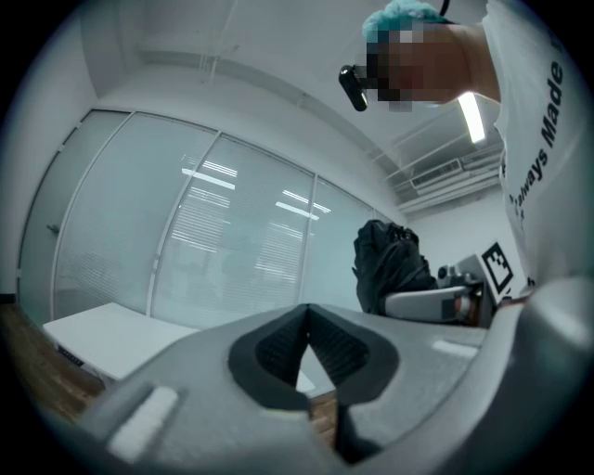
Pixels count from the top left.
Need depth of the point at (x=369, y=192) from the camera. Say it as you would aloud.
Eight feet
Which is at less depth: the point at (x=323, y=138) or the point at (x=196, y=316)?
The point at (x=196, y=316)
Depth to the point at (x=353, y=282), please. Say it as you would aloud.
Six feet
Give me the direct distance from the point at (x=323, y=138) to the point at (x=229, y=186). Say it as you would aloud.
Six feet
Estimate the camera's range to the point at (x=229, y=186). Say it as you would aloud.
Five feet
Find the distance between the point at (x=210, y=236) and the camera. Say it as you would aloud.
Four feet
How far off is the point at (x=181, y=168) from whoever took this picture? Say it as you would aloud.
Four feet
Please compute the straight-line distance between the point at (x=353, y=282) and the point at (x=196, y=316). Say it as you would aloud.
Six feet
